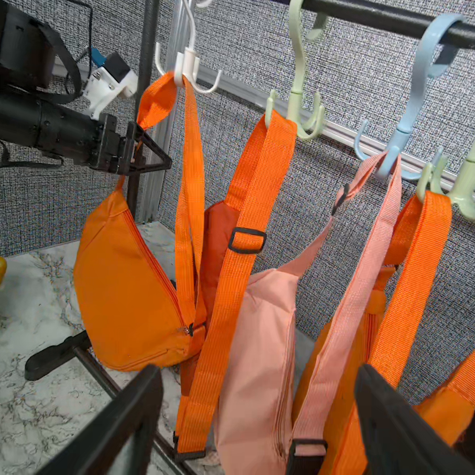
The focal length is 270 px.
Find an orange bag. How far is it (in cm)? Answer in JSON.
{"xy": [144, 320], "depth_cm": 43.6}
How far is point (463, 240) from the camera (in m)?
0.531
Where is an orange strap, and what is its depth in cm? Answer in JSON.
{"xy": [276, 152], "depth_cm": 29.5}
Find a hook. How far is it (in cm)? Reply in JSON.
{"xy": [426, 70], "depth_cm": 21.9}
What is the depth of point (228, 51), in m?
0.692
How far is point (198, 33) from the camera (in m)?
0.725
